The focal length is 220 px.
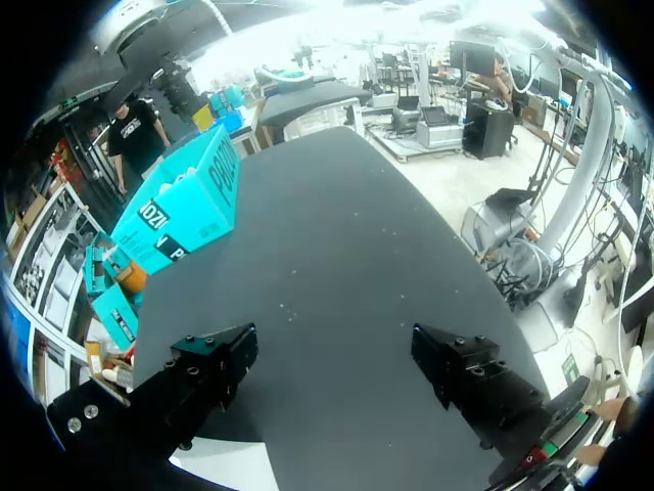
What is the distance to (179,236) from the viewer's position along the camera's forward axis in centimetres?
37.2

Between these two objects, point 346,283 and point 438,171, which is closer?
point 346,283

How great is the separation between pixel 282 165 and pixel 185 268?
1.225ft

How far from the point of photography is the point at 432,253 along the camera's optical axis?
300 mm

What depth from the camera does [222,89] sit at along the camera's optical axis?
4.195ft

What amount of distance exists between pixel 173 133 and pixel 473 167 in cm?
259.9

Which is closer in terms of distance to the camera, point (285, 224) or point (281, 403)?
point (281, 403)

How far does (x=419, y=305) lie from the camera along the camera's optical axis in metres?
0.257

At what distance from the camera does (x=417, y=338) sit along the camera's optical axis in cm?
9.8

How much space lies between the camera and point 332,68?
9.253ft

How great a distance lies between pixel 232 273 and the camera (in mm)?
351

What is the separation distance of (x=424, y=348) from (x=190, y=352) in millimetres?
102

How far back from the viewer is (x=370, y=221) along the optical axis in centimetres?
36.3

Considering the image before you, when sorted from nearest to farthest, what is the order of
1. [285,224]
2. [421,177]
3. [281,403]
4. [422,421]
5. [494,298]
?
[422,421] < [281,403] < [494,298] < [285,224] < [421,177]

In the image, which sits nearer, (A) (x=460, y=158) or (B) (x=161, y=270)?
(B) (x=161, y=270)

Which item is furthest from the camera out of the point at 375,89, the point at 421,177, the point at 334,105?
the point at 375,89

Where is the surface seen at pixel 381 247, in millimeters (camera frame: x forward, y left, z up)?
(325, -74, 8)

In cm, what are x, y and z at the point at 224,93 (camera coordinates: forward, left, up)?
(133.3, 95.8, 139.5)

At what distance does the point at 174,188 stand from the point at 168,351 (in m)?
0.295

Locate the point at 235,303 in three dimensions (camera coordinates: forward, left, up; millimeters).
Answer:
(313, 156, -81)

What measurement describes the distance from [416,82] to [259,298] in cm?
228.4

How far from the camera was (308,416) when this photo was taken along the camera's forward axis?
197mm

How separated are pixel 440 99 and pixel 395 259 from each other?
364.6 cm
